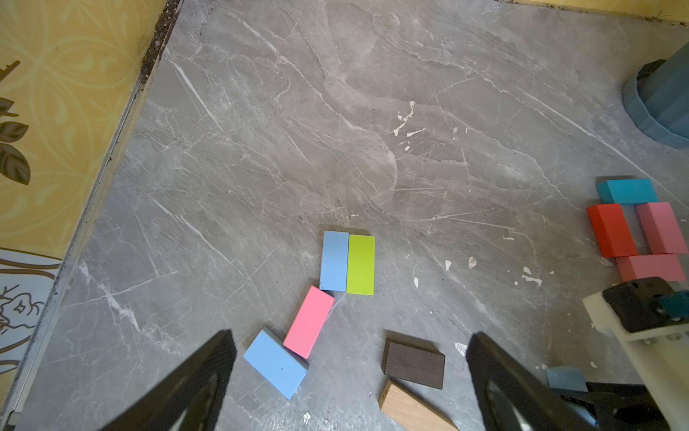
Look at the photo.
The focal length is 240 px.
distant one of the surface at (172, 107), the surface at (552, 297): The surface at (172, 107).
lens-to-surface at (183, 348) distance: 25.0 centimeters.
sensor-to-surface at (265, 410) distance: 23.9 centimeters.
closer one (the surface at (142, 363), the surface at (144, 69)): The surface at (142, 363).
